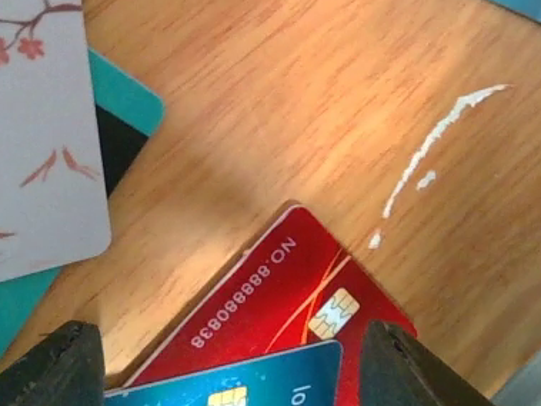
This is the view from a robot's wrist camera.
what is distance between point (504, 136) and point (50, 19)
I need it in m.
0.100 meters
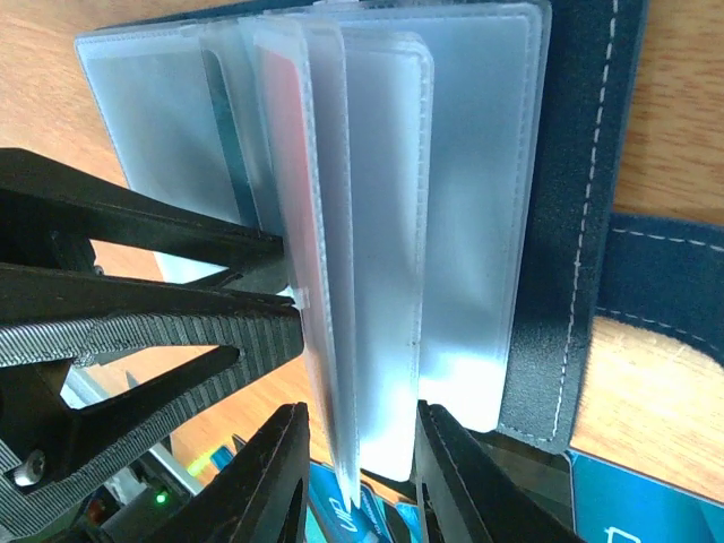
what is distance between point (163, 514) and point (299, 146)
I need it in m.
0.455 meters
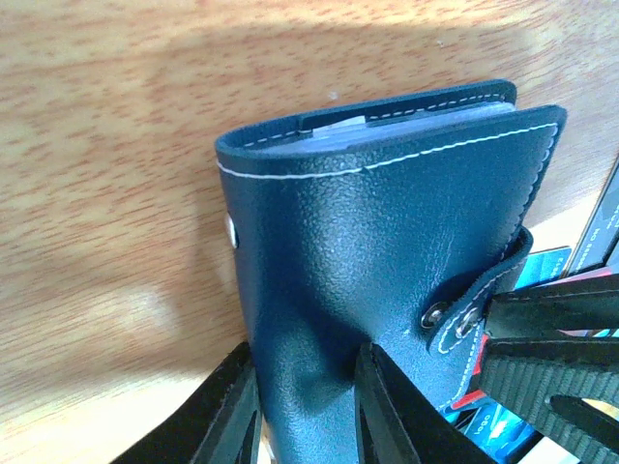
what is distance between point (439, 343) and point (306, 349)
I need it in m.
0.042 meters
